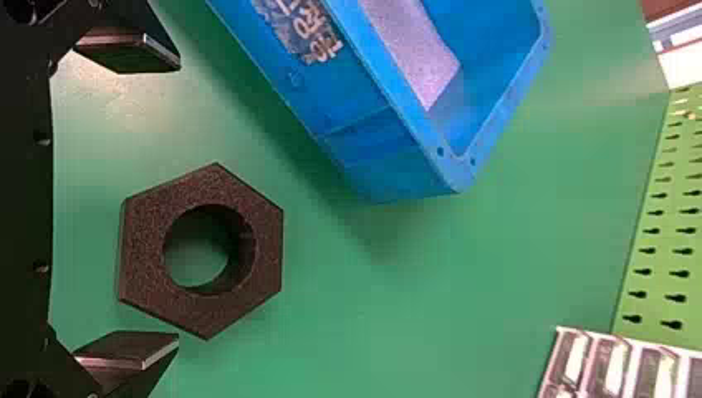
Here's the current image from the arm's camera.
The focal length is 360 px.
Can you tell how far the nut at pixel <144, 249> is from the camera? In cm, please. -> I'd estimate 17.8 centimeters.
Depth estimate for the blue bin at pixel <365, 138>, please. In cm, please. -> 25.5 centimeters or so.
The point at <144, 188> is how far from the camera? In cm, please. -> The point at <144, 188> sits about 22.1 centimeters away.
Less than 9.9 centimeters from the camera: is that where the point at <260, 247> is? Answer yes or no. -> No.
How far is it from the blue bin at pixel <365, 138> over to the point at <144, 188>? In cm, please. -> Straight line: 14.7 centimeters.
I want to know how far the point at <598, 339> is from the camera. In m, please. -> That's 0.453 meters.
